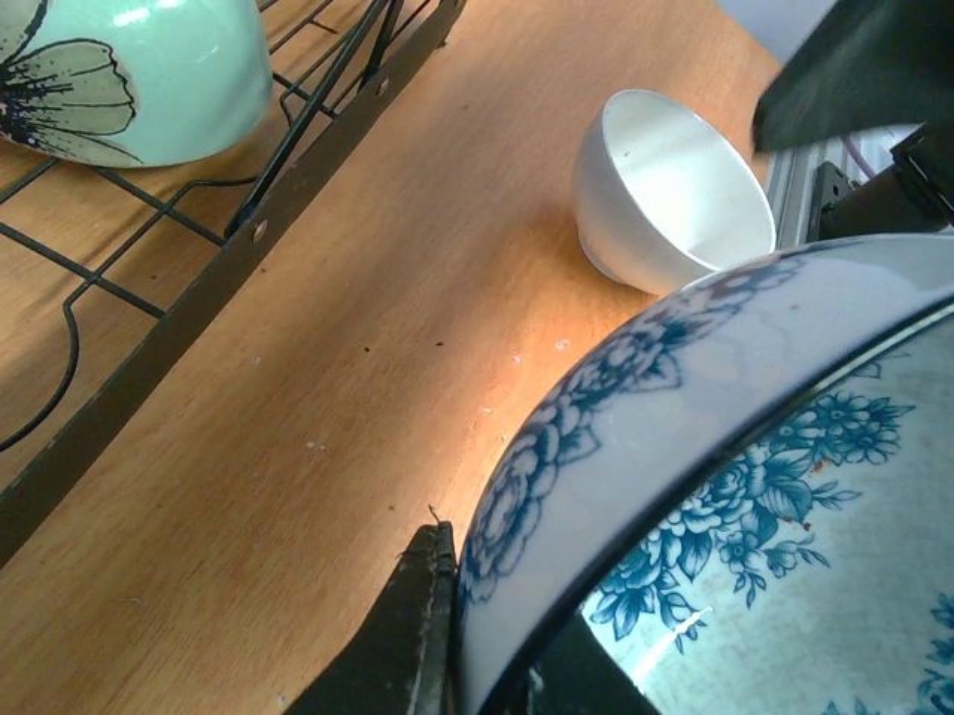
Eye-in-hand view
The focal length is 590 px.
[request] From fingertips to the pale green flowered bowl at pixel (x=111, y=82), what's the distance? Use m. No need to be exact.
[reply] approx 0.18 meters
[request] Where does the blue-and-white patterned bowl at pixel (x=786, y=386) sit, left or right, with respect to the gripper?
[reply] For the blue-and-white patterned bowl at pixel (x=786, y=386), it's right.
[request] For pointing straight at the blue-and-white patterned bowl at pixel (x=786, y=386), is the needed shift up or down in the camera frame?
[reply] It has to go up to point at the blue-and-white patterned bowl at pixel (x=786, y=386).
